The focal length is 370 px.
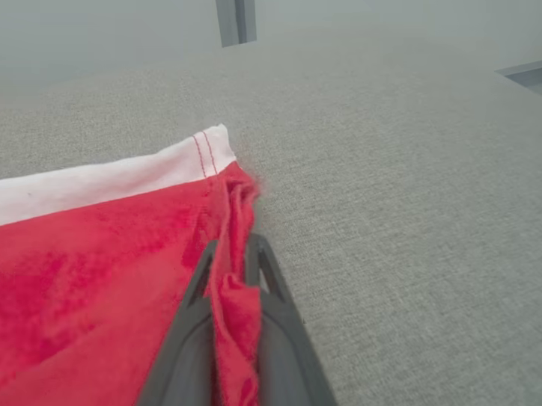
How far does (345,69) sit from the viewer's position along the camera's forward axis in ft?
0.953

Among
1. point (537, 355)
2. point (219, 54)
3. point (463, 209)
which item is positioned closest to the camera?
point (537, 355)

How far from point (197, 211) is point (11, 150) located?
0.166 m

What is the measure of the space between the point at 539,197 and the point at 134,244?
18.4 centimetres

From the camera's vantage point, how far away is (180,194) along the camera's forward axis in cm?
15.4

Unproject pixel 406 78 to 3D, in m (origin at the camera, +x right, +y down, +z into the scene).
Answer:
(0.095, -0.089, 0.277)

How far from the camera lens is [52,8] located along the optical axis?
0.518m

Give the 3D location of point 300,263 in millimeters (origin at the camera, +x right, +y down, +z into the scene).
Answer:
(12, 26, 157)

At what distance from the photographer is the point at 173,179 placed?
0.536ft

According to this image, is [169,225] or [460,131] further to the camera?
[460,131]

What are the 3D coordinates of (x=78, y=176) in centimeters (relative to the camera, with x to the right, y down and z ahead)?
(-8.6, -1.2, 15.7)

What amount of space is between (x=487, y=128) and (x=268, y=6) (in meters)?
0.517

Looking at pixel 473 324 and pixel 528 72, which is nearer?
pixel 473 324

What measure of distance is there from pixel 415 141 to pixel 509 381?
0.131m

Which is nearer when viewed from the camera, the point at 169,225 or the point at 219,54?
the point at 169,225

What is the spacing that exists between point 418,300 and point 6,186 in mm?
178

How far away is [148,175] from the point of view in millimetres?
162

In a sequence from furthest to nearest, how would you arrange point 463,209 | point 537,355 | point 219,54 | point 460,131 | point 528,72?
point 528,72, point 219,54, point 460,131, point 463,209, point 537,355

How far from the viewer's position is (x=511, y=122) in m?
0.230

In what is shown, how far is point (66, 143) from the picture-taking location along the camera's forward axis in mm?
228

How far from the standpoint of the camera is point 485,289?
148 mm

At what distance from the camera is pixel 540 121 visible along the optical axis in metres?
0.233

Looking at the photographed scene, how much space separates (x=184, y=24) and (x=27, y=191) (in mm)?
536
